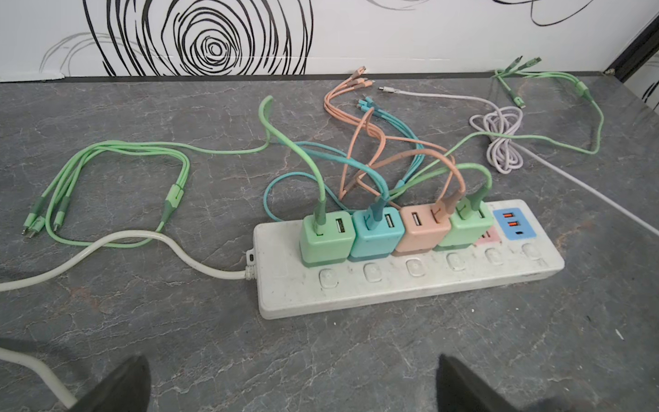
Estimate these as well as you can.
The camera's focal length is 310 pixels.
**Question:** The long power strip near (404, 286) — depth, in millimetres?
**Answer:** Roughly 286 mm

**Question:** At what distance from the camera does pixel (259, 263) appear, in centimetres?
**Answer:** Roughly 26.9 cm

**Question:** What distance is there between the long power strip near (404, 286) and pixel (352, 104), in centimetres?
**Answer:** Roughly 27.2 cm

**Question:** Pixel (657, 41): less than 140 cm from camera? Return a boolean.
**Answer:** True

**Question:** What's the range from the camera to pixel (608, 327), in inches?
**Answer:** Roughly 13.4 in

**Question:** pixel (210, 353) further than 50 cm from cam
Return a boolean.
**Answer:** False

